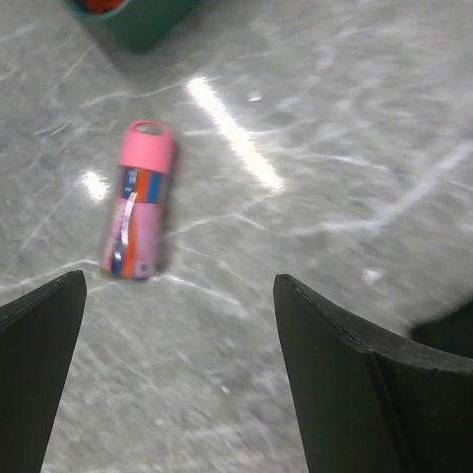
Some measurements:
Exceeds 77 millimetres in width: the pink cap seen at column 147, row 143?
Nope
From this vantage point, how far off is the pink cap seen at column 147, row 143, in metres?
The pink cap seen at column 147, row 143 sits about 0.308 metres away.
